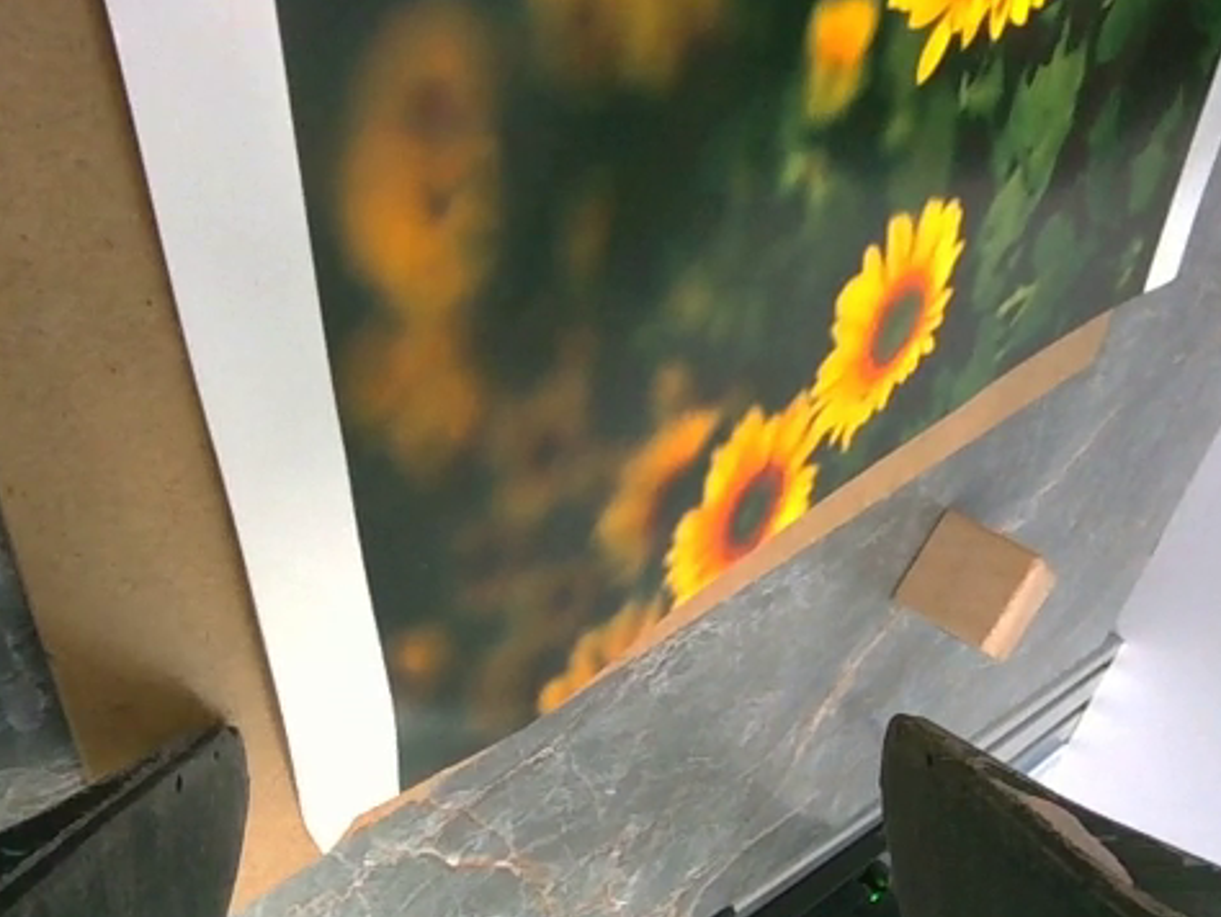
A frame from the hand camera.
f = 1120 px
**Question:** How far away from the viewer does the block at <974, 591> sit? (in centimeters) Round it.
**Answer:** Around 31cm

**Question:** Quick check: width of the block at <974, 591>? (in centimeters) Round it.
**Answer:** Around 3cm

